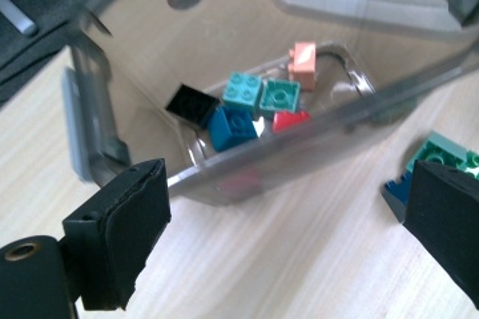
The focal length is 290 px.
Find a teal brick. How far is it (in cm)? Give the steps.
Pixel: (280, 95)
Endpoints: (262, 97), (297, 101)
Apparent span = sqrt((297 - 262)^2 + (101 - 97)^2) = 35 px
Real span: about 3.4 cm
Distance from the camera = focal length * real span / apparent span = 290 * 3.4 / 35 = 28.2 cm
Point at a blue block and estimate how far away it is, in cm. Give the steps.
Pixel: (232, 128)
Endpoints: (210, 132), (250, 119)
Apparent span = sqrt((250 - 210)^2 + (132 - 119)^2) = 42 px
Real span: about 4.0 cm
Distance from the camera = focal length * real span / apparent span = 290 * 4.0 / 42 = 27.6 cm
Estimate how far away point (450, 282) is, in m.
0.222
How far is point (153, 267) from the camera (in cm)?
25.5
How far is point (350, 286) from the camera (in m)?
0.230
